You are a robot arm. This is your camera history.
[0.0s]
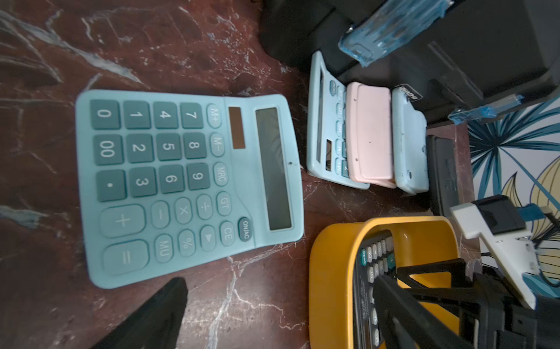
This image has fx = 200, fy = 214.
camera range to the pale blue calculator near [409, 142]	24.9 centimetres
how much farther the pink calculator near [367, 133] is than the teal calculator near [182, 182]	9.9 centimetres
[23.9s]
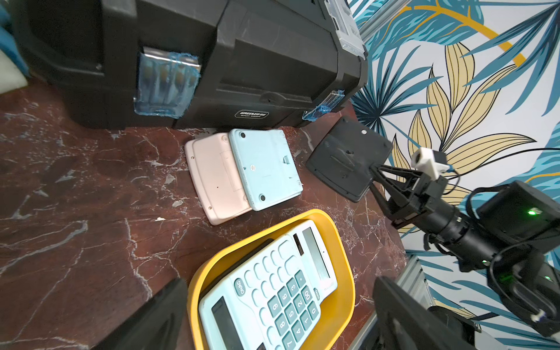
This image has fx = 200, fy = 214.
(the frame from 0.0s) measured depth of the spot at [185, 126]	14.5 centimetres
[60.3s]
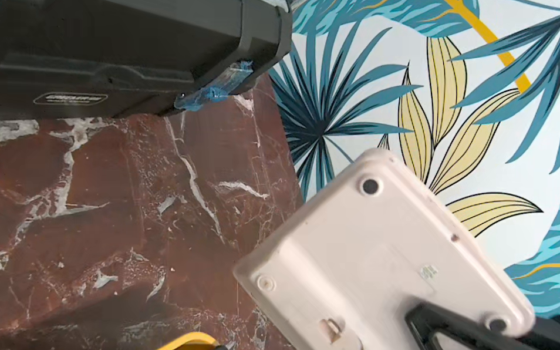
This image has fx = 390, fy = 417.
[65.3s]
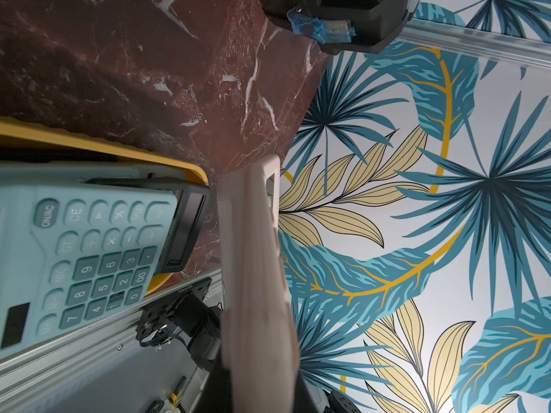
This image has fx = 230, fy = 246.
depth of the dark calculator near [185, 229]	28.1 centimetres
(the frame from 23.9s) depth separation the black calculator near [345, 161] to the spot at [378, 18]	27.8 centimetres
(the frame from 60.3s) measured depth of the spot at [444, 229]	21.3 centimetres
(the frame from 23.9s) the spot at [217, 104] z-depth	24.1 centimetres
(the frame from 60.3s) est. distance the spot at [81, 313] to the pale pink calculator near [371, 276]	22.8 centimetres
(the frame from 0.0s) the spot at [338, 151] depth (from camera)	22.9 centimetres
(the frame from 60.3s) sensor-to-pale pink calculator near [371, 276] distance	22.6 centimetres
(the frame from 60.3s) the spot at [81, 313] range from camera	29.7 centimetres
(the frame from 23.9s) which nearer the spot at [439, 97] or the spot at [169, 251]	The spot at [169, 251]
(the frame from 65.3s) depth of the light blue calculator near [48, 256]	13.3 centimetres
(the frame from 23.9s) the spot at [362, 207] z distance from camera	54.1 centimetres
